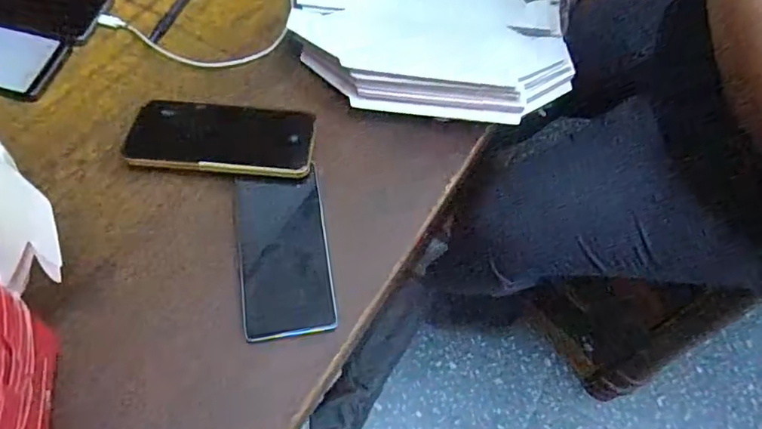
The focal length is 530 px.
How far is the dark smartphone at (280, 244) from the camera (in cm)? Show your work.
Edge pixels: (270, 179), (292, 336)
True span across the view ≈ 13.7 cm
Apparent span = √((292 − 270)² + (336 − 179)²) = 159 px
Depth = focal length × true span ÷ apparent span = 530 × 13.7 ÷ 159 = 45.7 cm
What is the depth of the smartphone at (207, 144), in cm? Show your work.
Edge pixels: (127, 132), (313, 148)
True span across the view ≈ 17.7 cm
Apparent span = √((313 − 127)² + (148 − 132)²) = 187 px
Depth = focal length × true span ÷ apparent span = 530 × 17.7 ÷ 187 = 50.2 cm
